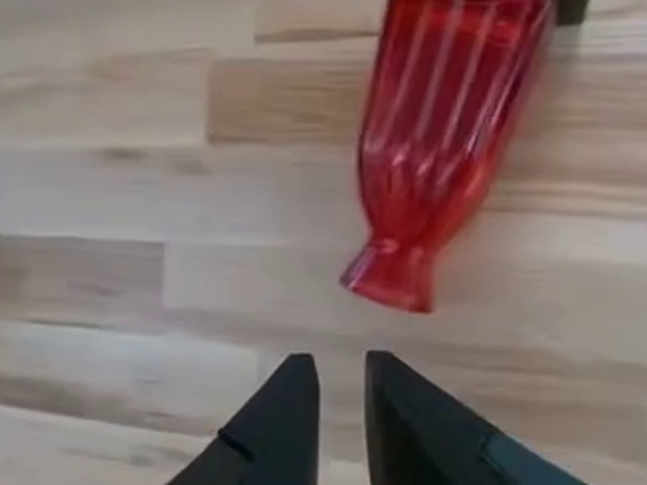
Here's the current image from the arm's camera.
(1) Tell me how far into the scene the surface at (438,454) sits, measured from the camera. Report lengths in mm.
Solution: 70
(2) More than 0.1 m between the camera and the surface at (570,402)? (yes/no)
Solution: Yes.
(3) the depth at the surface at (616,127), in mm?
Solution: 243
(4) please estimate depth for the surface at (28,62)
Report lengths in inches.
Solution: 12.5
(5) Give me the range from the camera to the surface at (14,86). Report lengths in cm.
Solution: 32.1
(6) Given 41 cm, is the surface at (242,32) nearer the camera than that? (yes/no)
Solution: Yes.
